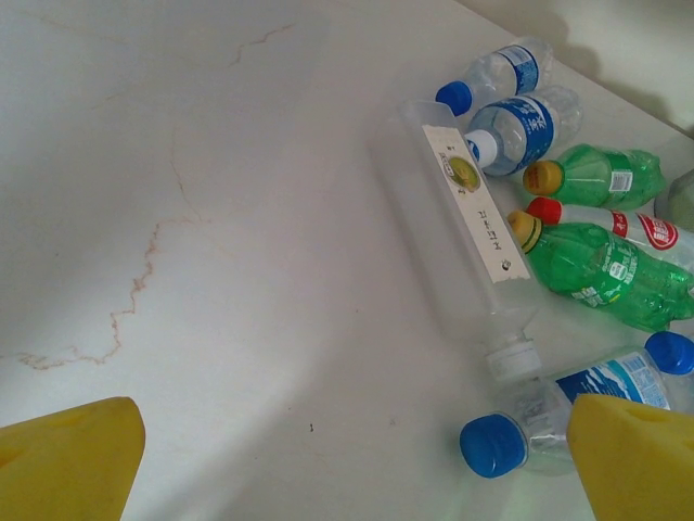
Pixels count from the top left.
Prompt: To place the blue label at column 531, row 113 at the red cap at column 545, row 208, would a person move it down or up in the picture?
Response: down

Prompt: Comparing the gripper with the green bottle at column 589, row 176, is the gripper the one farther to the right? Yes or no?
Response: no

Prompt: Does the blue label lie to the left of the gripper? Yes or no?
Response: no

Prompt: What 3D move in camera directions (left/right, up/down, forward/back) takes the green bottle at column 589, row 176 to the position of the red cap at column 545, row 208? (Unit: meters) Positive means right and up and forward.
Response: (-0.043, -0.030, -0.009)

